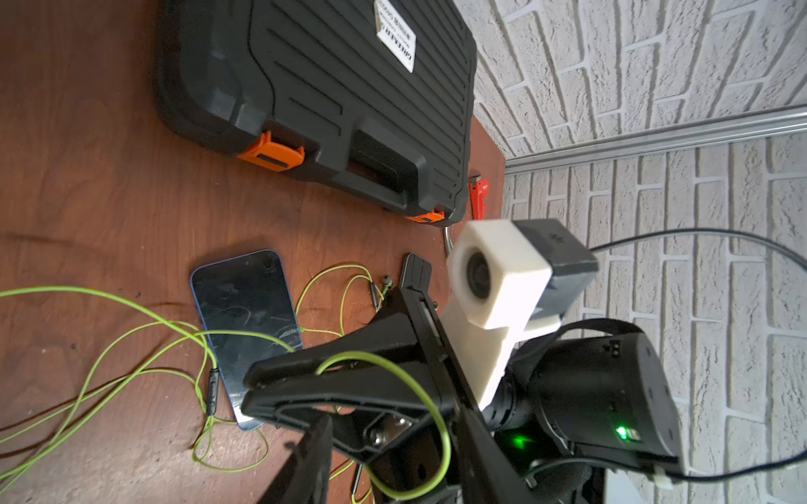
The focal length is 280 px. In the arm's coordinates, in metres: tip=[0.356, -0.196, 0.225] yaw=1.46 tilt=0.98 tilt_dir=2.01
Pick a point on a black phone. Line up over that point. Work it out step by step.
Black phone: pixel (239, 287)
Spot straight below the gripper: (338, 392)
Error right in the image ≈ 0.031 m, ignoring height (the point only appears left of the landing spot because of the viewpoint)
Error up in the image ≈ 0.026 m
Image right, in the arm's axes = (cos(yaw), sin(yaw)) = (cos(1.46), sin(1.46)) = (0.111, 0.994)
Image up, in the arm's axes = (-sin(yaw), cos(yaw)) = (-0.994, 0.111)
Move = error right * image right + error up * image up = 0.031 * (0.111, 0.994) + 0.026 * (-0.994, 0.111) = (-0.022, 0.034) m
Goal = tip + move = (0.356, -0.196) + (-0.022, 0.034) = (0.334, -0.162) m
Distance to move = sqrt((-0.022)^2 + 0.034^2) = 0.040 m
Lined up to begin with (within 0.02 m)? 0.040 >= 0.02, so no
